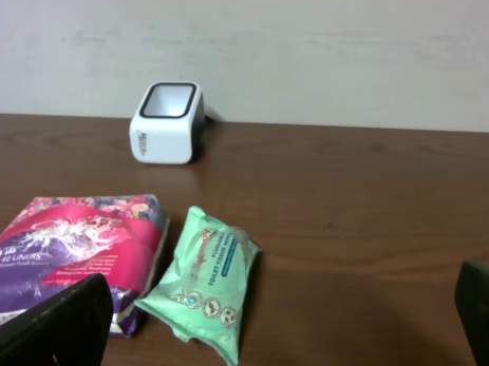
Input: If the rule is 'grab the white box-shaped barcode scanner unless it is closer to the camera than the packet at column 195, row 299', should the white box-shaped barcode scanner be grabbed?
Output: yes
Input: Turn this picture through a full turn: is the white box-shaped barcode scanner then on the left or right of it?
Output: left
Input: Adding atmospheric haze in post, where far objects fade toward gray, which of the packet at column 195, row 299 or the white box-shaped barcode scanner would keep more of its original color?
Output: the packet
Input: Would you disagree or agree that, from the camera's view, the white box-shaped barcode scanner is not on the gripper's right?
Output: agree
